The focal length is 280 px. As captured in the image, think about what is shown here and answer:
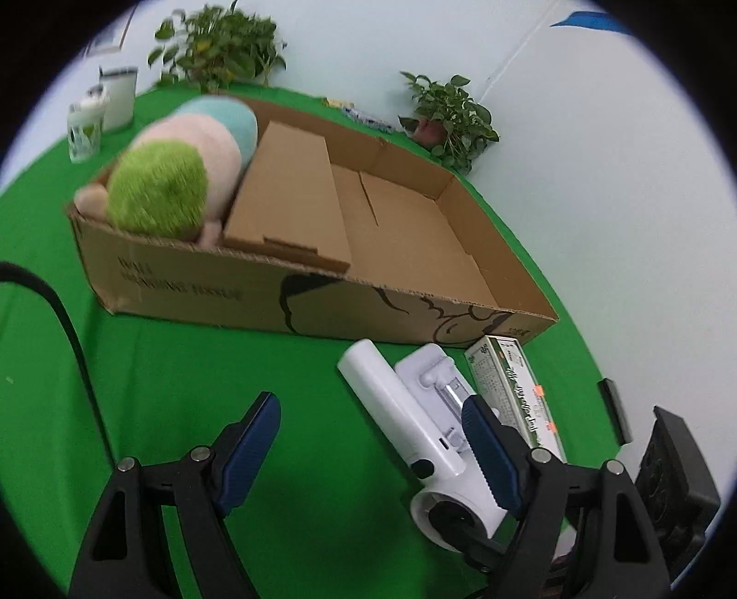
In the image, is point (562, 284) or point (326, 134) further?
point (562, 284)

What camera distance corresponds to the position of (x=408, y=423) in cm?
16.7

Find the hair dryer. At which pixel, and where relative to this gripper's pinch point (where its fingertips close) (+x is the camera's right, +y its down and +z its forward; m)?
[400, 406], offset (0.019, 0.021, 0.042)

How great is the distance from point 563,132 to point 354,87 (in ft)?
2.762

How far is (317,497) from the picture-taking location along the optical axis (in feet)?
0.464

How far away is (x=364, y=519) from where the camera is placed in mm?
144

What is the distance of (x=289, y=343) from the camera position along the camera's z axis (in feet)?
0.652

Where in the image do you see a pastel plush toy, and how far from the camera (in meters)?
[185, 169], 0.102 meters

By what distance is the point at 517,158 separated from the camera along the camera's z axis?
81.2 cm

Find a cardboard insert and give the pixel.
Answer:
(290,198)

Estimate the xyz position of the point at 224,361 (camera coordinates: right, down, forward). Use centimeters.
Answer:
(-9.6, 2.8, 16.5)

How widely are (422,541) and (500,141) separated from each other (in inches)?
48.26

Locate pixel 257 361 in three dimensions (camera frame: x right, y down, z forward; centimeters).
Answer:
(-7.7, 2.9, 17.8)

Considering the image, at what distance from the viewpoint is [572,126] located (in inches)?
23.09

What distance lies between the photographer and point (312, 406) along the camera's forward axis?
0.178 m

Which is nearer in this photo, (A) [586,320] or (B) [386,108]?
(A) [586,320]

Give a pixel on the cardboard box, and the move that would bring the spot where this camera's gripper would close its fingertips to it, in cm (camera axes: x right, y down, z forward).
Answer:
(185,284), offset (-10.3, -5.3, 0.1)

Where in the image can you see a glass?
(85, 133)

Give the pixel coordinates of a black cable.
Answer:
[70,331]

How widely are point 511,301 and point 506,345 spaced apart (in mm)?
118

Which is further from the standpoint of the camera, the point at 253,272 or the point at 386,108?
the point at 386,108

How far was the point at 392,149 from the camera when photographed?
0.423 metres

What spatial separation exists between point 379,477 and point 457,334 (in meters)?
0.145
